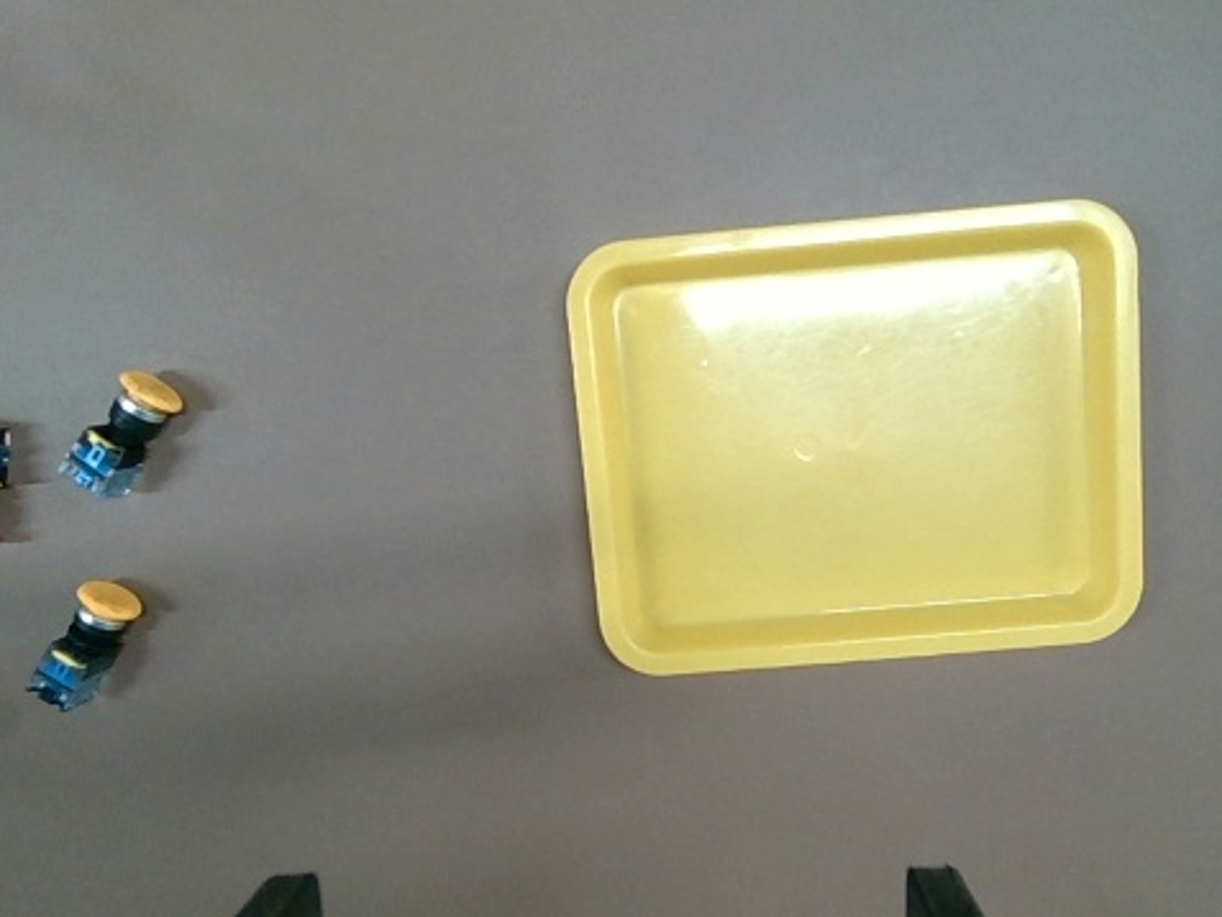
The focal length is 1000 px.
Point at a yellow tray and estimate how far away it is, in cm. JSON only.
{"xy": [862, 426], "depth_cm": 61.3}
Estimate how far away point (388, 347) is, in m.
0.62
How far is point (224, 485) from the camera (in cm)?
64.0
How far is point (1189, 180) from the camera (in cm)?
58.1
